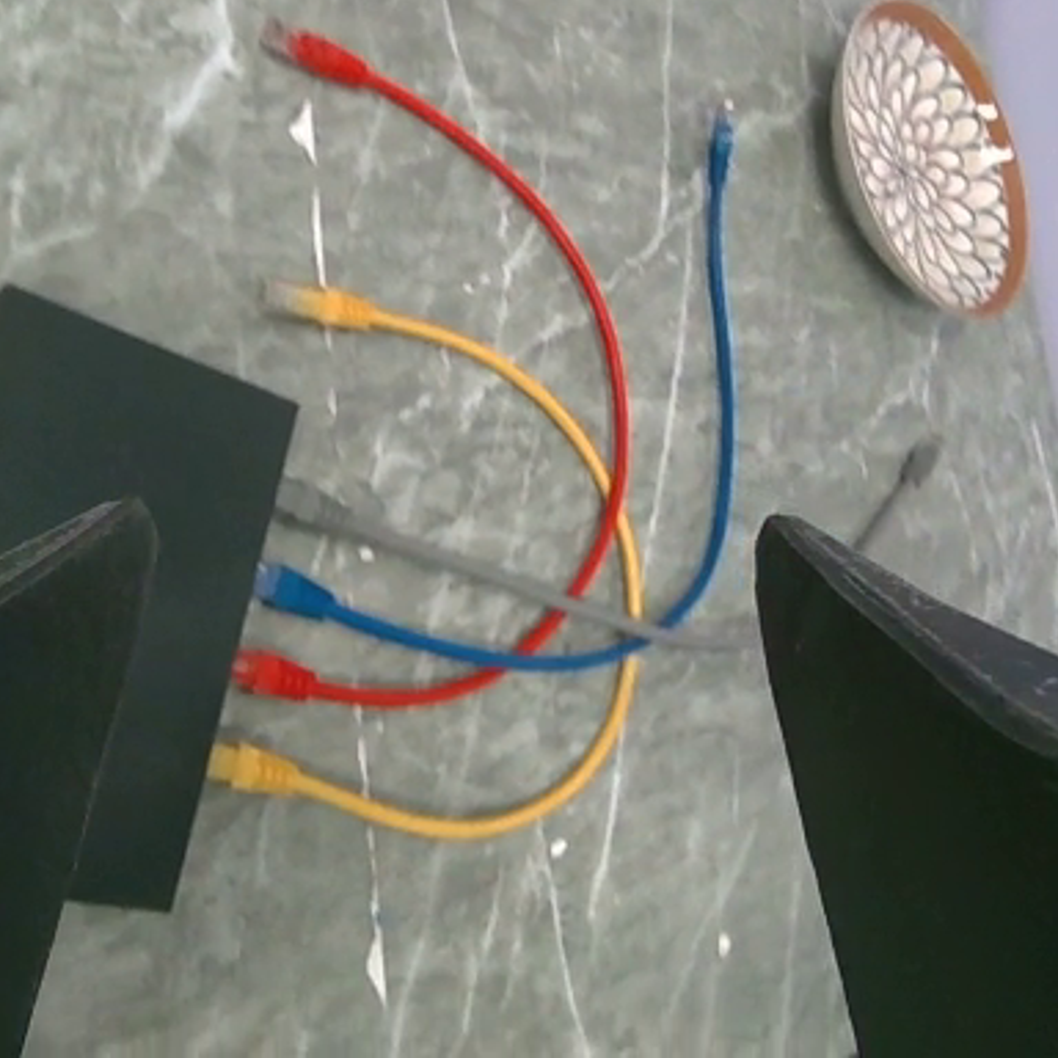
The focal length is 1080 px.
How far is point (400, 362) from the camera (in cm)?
42.0
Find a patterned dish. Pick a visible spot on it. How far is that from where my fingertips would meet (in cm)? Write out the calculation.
Where the fingertips would meet: at (449, 532), depth ≈ 14.9 cm
Patterned dish: at (935, 150), depth ≈ 70.4 cm
Forward = object depth − fingertip depth = 70.4 − 14.9 = 55.5 cm
Right of the fingertips ≈ 29.7 cm
Down from the fingertips ≈ -18.4 cm
Straight-line distance = √(forward² + right² + down²) = √(55.5² + 29.7² + (-18.4)²) = 65.6 cm
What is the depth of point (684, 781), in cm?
47.2
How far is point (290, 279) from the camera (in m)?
0.40
